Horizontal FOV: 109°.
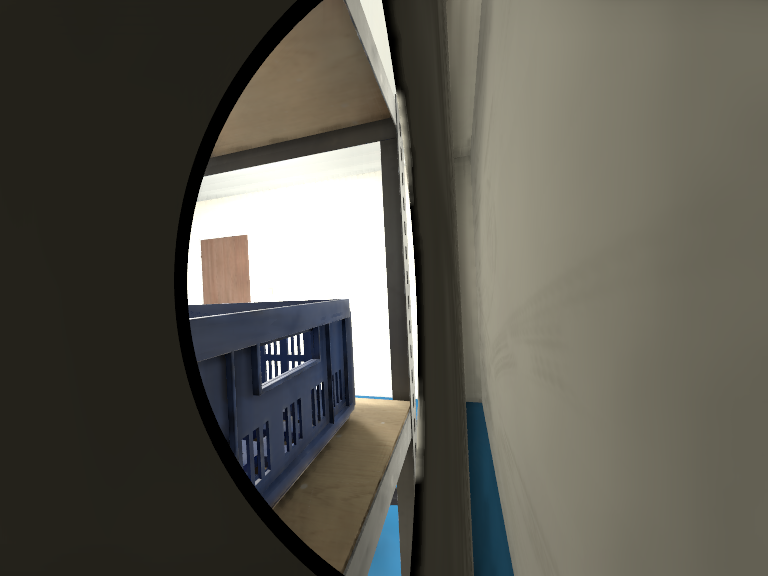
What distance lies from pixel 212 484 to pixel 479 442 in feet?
8.154

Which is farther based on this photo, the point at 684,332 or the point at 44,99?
the point at 684,332

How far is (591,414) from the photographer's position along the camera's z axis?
0.356 metres

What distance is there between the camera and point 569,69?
37.1cm

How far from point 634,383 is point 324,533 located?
30.6cm

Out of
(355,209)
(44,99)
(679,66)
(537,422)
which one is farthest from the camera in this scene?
(355,209)

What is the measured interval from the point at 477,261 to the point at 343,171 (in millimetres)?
1753

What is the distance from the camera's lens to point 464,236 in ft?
9.177

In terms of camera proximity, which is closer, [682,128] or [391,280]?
[682,128]

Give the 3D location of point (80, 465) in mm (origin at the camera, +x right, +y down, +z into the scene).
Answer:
(-20, 12, 18)

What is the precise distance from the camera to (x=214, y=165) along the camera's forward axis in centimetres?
53.7

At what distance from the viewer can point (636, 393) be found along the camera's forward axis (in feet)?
0.854

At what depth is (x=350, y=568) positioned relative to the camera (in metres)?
0.185

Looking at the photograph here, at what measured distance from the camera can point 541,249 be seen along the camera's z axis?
21.12 inches

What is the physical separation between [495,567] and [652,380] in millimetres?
1466

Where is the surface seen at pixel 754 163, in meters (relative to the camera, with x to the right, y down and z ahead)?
(0.201, -0.068, 0.148)

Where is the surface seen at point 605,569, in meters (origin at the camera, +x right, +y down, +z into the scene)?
(0.275, 0.350, 0.339)

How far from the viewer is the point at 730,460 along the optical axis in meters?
0.170

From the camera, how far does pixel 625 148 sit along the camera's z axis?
0.849ft

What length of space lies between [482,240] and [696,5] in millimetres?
1719

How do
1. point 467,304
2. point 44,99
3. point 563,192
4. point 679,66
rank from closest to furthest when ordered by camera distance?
point 44,99
point 679,66
point 563,192
point 467,304

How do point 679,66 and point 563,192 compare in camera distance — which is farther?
point 563,192

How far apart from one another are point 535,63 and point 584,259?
1.385 ft
